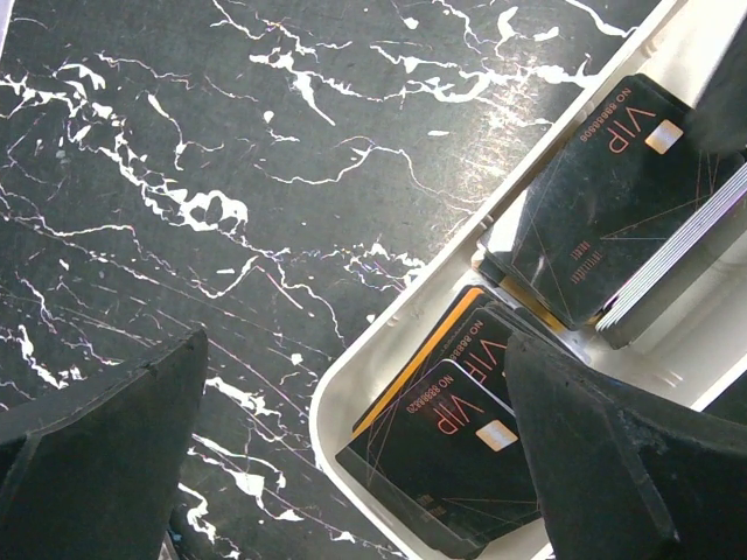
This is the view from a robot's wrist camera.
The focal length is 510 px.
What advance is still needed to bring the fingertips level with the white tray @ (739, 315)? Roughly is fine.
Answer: Approx. 3 centimeters.
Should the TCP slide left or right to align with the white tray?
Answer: right
